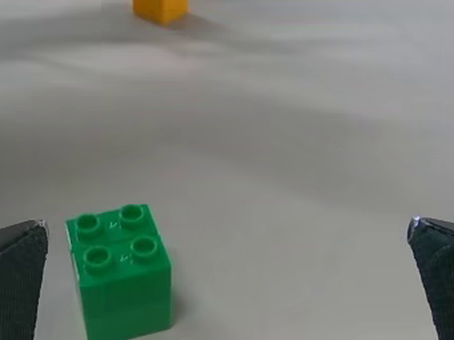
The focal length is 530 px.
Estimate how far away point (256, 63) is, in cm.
33.4
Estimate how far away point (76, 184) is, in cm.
24.3
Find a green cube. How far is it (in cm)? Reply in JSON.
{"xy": [123, 266], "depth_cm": 16.9}
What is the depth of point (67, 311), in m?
0.196
